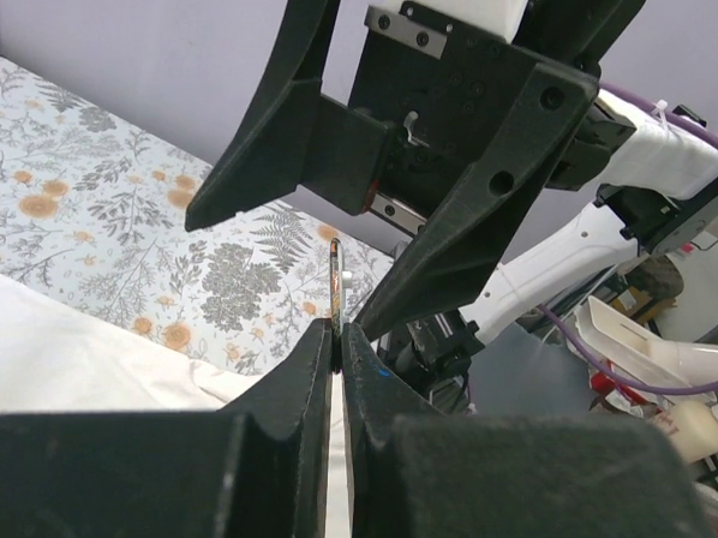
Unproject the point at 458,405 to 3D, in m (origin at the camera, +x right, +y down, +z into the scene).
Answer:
(0.133, 0.183, 0.634)

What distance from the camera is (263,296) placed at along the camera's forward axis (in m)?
0.63

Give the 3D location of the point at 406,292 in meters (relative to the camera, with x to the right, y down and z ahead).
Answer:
(0.017, 0.008, 0.172)

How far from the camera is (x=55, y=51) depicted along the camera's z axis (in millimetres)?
728

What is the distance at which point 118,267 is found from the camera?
1.816ft

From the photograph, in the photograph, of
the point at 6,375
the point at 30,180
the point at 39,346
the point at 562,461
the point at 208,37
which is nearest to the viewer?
the point at 562,461

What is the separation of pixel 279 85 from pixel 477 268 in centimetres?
11.6

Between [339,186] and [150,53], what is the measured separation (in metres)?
0.63

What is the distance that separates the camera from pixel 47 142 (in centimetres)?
63.6

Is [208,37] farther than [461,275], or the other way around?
[208,37]

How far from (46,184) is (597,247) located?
0.66 m

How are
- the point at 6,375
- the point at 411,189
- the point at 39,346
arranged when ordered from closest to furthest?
the point at 411,189
the point at 6,375
the point at 39,346

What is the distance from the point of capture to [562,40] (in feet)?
0.74

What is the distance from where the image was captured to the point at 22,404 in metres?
0.41

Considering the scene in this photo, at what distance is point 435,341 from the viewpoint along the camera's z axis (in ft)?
1.80

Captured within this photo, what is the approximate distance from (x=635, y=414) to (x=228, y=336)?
0.67 metres

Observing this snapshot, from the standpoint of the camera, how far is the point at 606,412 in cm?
77.8

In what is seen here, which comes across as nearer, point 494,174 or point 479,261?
point 494,174

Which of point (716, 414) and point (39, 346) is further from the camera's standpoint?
point (716, 414)

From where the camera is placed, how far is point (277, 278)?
0.66m

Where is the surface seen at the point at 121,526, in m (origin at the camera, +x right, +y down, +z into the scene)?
(-0.015, 0.016, 0.028)

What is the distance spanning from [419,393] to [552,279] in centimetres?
47.8

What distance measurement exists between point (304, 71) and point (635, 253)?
16.68 inches
